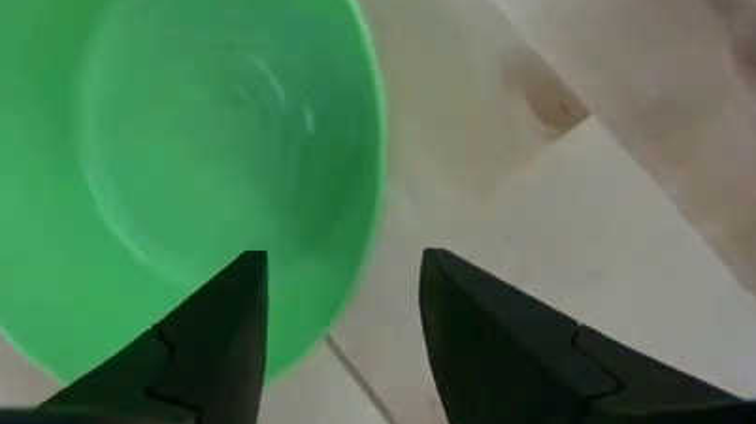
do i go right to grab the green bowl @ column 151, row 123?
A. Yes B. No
B
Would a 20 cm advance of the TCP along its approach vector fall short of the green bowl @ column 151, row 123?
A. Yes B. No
B
